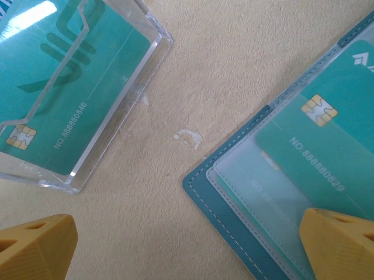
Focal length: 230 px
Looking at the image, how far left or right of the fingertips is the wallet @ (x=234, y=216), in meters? 0.022 m right, approximately.
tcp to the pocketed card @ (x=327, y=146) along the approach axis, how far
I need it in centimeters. Around 1.8 cm forward.
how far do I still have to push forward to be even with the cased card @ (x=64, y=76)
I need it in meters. About 0.040 m.
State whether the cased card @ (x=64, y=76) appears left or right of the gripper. I'd say left.
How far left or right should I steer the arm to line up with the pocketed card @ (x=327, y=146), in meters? My estimate is 0.061 m right.
